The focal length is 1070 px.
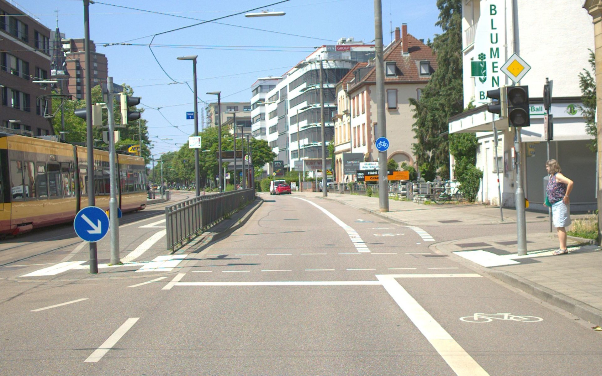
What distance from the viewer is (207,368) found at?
8980 mm

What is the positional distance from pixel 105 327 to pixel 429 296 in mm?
4801

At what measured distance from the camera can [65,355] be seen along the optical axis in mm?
9758

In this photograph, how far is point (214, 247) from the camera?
2441cm

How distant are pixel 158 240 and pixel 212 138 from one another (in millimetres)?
4133

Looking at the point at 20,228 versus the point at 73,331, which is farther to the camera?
the point at 20,228

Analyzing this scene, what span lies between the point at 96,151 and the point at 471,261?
28283 millimetres

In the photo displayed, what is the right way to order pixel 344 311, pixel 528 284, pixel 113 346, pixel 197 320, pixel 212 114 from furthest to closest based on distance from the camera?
pixel 212 114
pixel 528 284
pixel 344 311
pixel 197 320
pixel 113 346

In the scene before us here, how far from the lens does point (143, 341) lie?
1049cm

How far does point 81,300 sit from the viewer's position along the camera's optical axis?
46.7 feet

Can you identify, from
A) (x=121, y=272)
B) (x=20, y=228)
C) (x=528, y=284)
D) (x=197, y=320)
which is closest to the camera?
(x=197, y=320)

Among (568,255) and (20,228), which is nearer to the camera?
(568,255)

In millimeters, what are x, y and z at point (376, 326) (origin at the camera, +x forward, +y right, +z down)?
(11550, 837, 1526)

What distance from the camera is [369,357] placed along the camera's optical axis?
950 cm

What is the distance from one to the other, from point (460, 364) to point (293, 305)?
4.39m

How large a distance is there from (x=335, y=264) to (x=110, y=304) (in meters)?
6.85

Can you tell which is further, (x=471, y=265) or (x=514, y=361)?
(x=471, y=265)

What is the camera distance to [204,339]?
35.1 ft

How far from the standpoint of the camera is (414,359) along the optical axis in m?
9.46

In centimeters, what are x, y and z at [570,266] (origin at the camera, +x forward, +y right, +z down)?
(1751, 443, 134)

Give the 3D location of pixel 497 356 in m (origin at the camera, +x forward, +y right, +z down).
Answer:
(9.72, 1.79, 1.55)

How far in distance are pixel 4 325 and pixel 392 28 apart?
116ft

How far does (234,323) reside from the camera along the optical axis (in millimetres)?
11873
